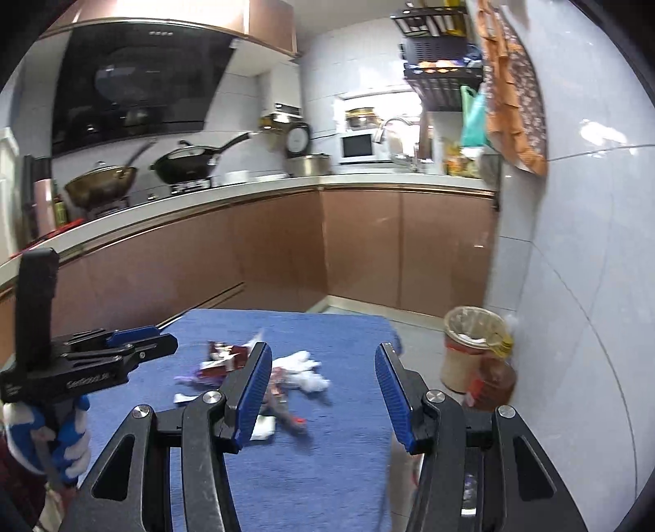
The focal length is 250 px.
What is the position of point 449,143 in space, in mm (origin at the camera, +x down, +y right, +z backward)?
(-801, 779, -1347)

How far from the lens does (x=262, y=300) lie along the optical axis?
42.88 inches

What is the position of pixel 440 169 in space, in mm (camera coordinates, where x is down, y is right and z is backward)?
(-638, 727, -1444)

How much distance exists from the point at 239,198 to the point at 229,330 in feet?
1.805

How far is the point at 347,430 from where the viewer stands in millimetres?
306

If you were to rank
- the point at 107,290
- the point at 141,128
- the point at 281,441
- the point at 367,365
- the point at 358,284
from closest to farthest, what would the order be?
the point at 281,441 → the point at 367,365 → the point at 107,290 → the point at 141,128 → the point at 358,284

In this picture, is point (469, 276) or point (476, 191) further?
point (469, 276)

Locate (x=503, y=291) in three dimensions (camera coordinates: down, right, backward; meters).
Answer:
(0.089, 0.717, -0.848)

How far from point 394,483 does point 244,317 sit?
672 mm

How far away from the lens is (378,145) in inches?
62.49

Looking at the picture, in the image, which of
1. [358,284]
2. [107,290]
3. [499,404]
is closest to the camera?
[107,290]

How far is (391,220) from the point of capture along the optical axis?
1.206 metres

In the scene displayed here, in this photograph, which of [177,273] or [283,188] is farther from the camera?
[283,188]

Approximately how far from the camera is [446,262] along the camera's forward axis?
3.675 feet

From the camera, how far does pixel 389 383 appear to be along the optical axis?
91 millimetres

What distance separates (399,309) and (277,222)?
790 mm

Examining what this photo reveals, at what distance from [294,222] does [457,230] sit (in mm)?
773

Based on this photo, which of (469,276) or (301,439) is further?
(469,276)

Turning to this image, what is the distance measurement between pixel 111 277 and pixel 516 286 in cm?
140.0

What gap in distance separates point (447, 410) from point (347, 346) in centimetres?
44.3

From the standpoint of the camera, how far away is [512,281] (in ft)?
2.669

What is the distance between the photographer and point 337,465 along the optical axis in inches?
9.82

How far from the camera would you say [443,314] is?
120.5cm
